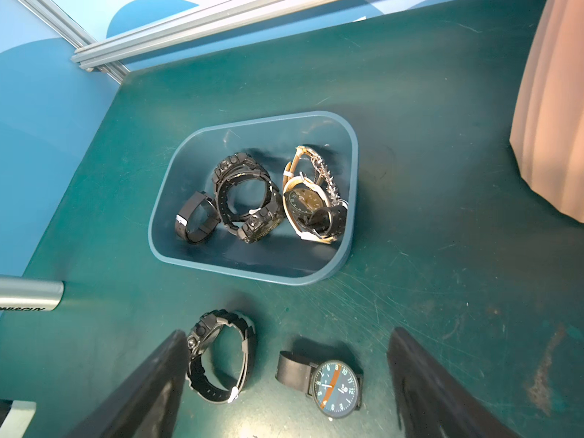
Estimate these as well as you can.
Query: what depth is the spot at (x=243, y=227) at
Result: It's roughly 26 centimetres from the lens.
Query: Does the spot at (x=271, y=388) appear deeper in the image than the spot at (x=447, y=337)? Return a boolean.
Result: true
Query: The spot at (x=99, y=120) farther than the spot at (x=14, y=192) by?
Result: by 11 centimetres
